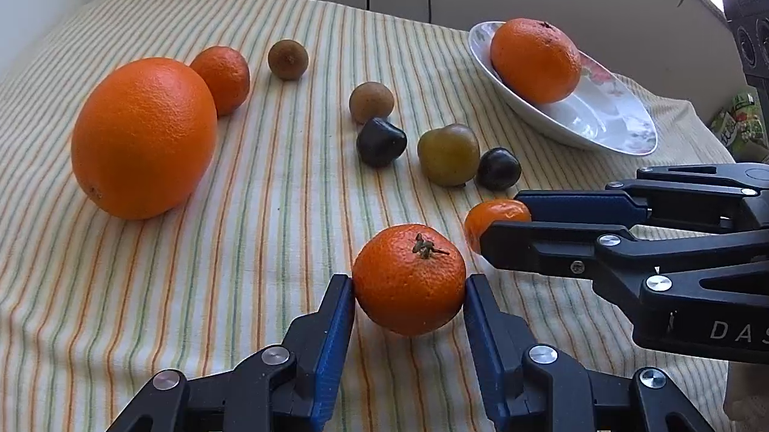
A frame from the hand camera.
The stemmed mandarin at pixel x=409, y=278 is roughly 36 millimetres across.
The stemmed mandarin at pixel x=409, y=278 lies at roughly 105 millimetres from the camera.
